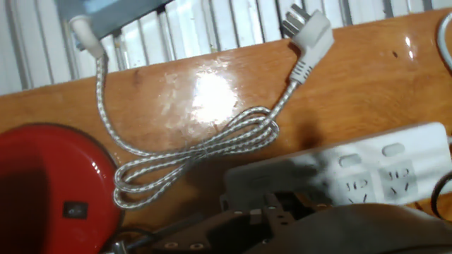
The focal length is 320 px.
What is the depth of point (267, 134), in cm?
31.1
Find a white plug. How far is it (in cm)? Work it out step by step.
Pixel: (306, 28)
Edges: (295, 44), (333, 39)
Size in the image = sqrt((333 - 295)**2 + (44 - 39)**2) = 38 px
Physical size ~ 3.5 cm
Depth = focal length * physical size / size in the image = 320 * 3.5 / 38 = 29.5 cm
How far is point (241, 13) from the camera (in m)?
0.318
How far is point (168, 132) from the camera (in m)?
0.309
